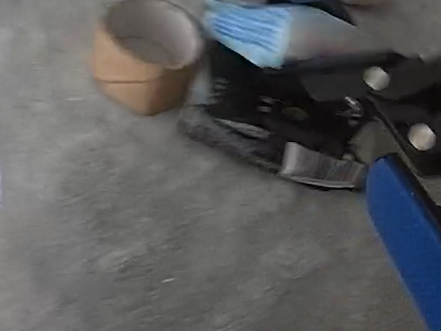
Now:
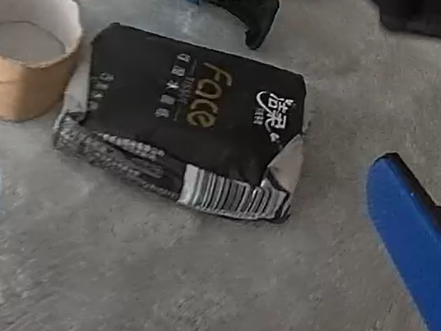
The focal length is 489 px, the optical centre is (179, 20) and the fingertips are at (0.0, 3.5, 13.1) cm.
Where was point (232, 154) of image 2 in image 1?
[317, 140]
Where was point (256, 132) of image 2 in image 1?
[338, 122]
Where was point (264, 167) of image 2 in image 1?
[346, 145]
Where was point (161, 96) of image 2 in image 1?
[261, 96]
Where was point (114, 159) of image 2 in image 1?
[232, 140]
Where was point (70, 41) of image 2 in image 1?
[186, 51]
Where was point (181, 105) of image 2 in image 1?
[277, 103]
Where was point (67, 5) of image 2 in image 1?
[183, 22]
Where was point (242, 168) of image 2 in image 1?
[327, 148]
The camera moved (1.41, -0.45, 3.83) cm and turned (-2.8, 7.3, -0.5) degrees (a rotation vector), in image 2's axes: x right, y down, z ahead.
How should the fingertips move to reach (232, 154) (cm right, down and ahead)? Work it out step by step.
In image 1: (317, 140)
Lens distortion: large, but it has little effect on this depth
Without the rotation = (317, 140) rotated by (2.8, -7.3, 0.5) degrees = (250, 113)
Disparity in y = 113 - 154 = -41 px
Pixels from centre = 113 - 20 = 93 px
Depth = (focal length * move down - pixels from centre * move ahead) / disparity = (489 * (-0.45) - 93 * 3.83) / (-41) = (-220.05 - 356.19) / (-41) = -576.24 / (-41) = 14.1 cm
Right of the camera ~ 1.6 cm
Down from the camera ~ 4.0 cm
Offset = (right, down, depth) - fingertips = (1.6, 4.0, 14.1) - (0.0, 3.5, 13.1) = (1.6, 0.5, 1.0) cm
If I closed now, would that point be between the fingertips? maybe
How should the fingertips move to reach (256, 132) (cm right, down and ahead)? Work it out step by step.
In image 1: (338, 122)
Lens distortion: large, but it has little effect on this depth
Without the rotation = (338, 122) rotated by (2.8, -7.3, 0.5) degrees = (270, 95)
Disparity in y = 95 - 132 = -37 px
Pixels from centre = 95 - 20 = 75 px
Depth = (focal length * move down - pixels from centre * move ahead) / disparity = (489 * (-0.45) - 75 * 3.83) / (-37) = (-220.05 - 287.25) / (-37) = -507.3 / (-37) = 13.7 cm
Right of the camera = (x - centre x) * depth / focal length = (256 - 179) * 13.7 / 489 = 2.2 cm
Down from the camera = (y - centre y) * depth / focal length = (132 - 20) * 13.7 / 489 = 3.1 cm
Offset = (right, down, depth) - fingertips = (2.2, 3.1, 13.7) - (0.0, 3.5, 13.1) = (2.2, -0.4, 0.6) cm
If I closed now, would that point be between the fingertips? maybe
